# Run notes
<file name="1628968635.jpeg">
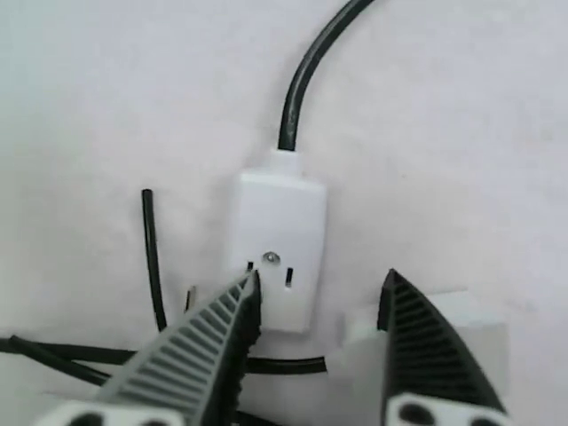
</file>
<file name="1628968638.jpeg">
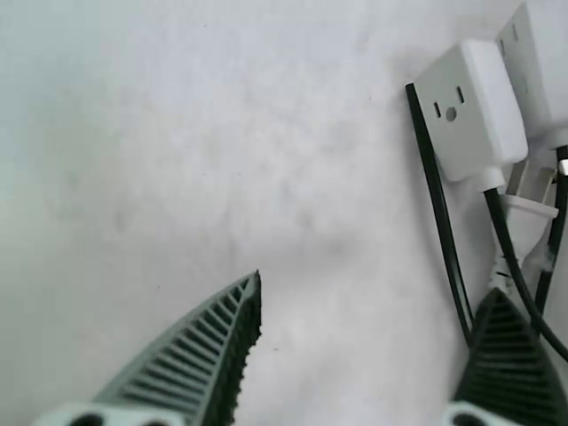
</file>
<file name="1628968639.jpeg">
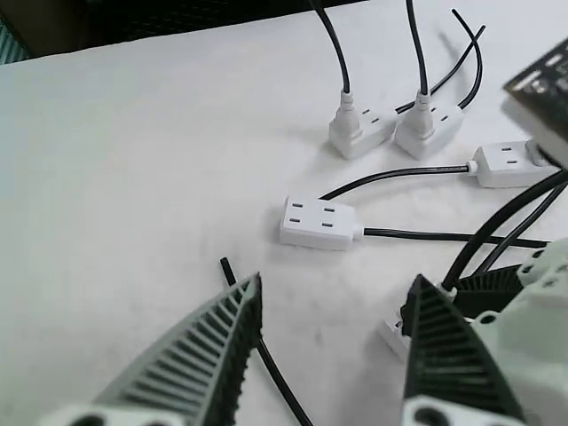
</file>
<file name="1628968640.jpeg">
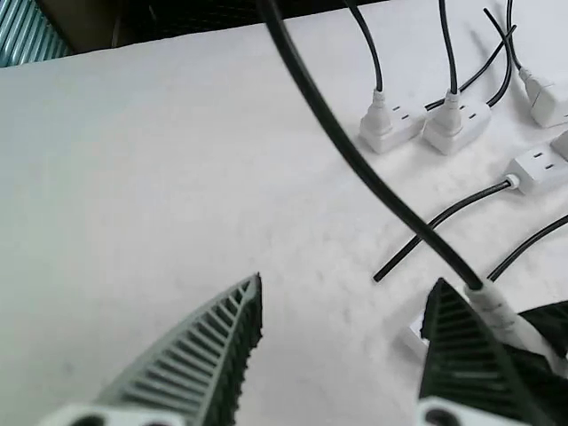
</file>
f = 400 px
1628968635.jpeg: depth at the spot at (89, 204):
140mm
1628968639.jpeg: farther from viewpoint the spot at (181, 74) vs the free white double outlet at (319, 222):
the spot at (181, 74)
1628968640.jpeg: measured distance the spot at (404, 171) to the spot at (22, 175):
300mm
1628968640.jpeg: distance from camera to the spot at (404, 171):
289mm
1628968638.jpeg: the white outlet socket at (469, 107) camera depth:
138mm
